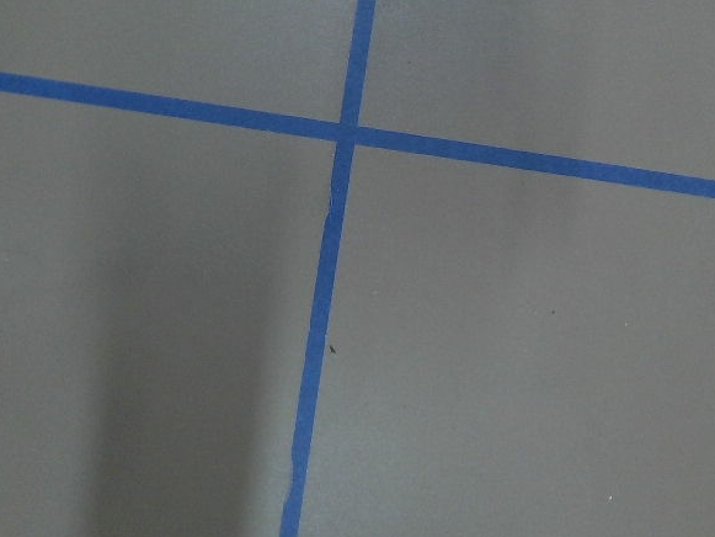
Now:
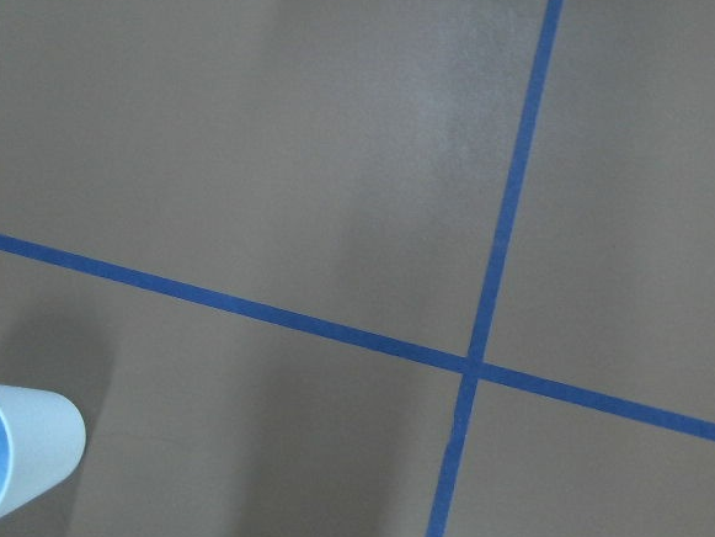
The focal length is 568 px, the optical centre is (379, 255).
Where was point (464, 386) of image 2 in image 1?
[340, 153]
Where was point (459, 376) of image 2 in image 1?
[333, 143]
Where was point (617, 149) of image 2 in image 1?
out of view
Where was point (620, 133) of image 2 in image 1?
out of view
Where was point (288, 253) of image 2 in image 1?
[119, 22]
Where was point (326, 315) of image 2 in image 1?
[175, 92]
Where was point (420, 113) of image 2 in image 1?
out of view
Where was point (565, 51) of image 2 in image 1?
out of view
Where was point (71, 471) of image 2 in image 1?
out of view
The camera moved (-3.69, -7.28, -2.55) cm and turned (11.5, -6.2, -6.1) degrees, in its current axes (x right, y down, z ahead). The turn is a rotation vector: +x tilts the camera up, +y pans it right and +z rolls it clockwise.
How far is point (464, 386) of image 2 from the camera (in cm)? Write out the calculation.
Same point in image 1: (340, 153)
Lens distortion: small
Corrected for the turn = (340, 153) rotated by (-11.5, 6.2, 6.1) degrees = (407, 268)
Shift in y = 268 - 386 = -118 px
Pixels from centre = 268 - 255 = 13 px
Depth = (focal length × move down - pixels from centre × move ahead) / shift = (568 × (-7.28) - 13 × (-2.55)) / (-118) = (-4135.04 - (-33.15)) / (-118) = -4101.89 / (-118) = 34.8 cm
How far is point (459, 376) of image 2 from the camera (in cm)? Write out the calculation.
Same point in image 1: (333, 143)
Lens distortion: small
Corrected for the turn = (333, 143) rotated by (-11.5, 6.2, 6.1) degrees = (401, 258)
Shift in y = 258 - 376 = -118 px
Pixels from centre = 258 - 255 = 3 px
Depth = (focal length × move down - pixels from centre × move ahead) / shift = (568 × (-7.28) - 3 × (-2.55)) / (-118) = (-4135.04 - (-7.65)) / (-118) = -4127.39 / (-118) = 35.0 cm
